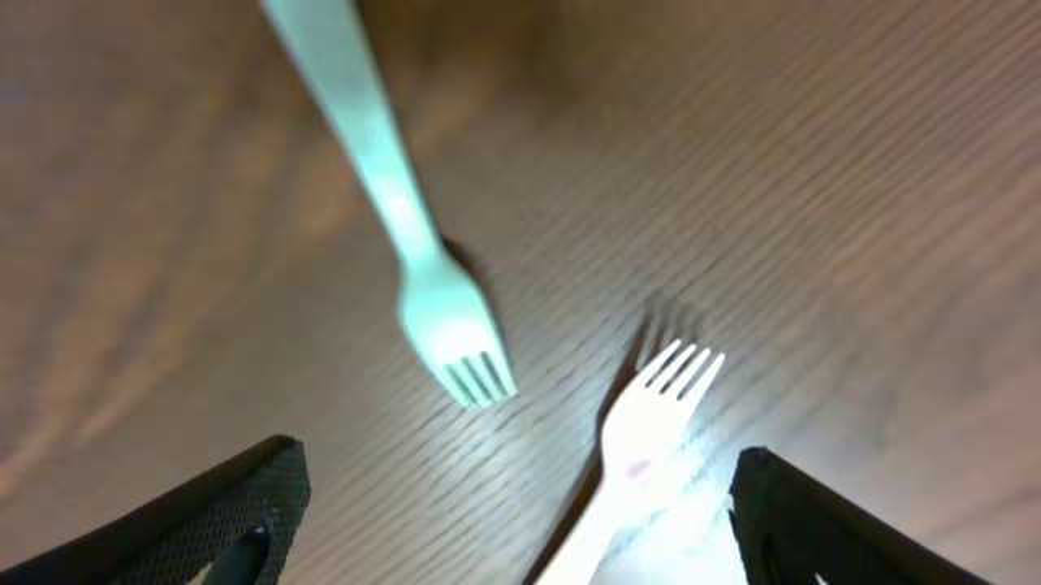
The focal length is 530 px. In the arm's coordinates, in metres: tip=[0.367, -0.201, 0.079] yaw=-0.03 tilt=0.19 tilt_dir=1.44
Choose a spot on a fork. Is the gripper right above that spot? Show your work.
Fork: at (446, 317)
Going straight down, the gripper lands at: (511, 332)
Error right in the image ≈ -0.021 m
Error up in the image ≈ 0.006 m
Image right, in the arm's axes = (cos(yaw), sin(yaw)) = (cos(-0.03), sin(-0.03)) = (1.000, -0.030)
Image up, in the arm's axes = (-sin(yaw), cos(yaw)) = (0.030, 1.000)
Move = error right × image right + error up × image up = -0.021 × (1.000, -0.030) + 0.006 × (0.030, 1.000) = (-0.021, 0.007) m
Target = tip + move = (0.367, -0.201) + (-0.021, 0.007) = (0.346, -0.194) m
Distance to move = √((-0.021)² + 0.007²) = 0.022 m
Lined up (within 0.02 m)? 0.022 ≥ 0.02, so no
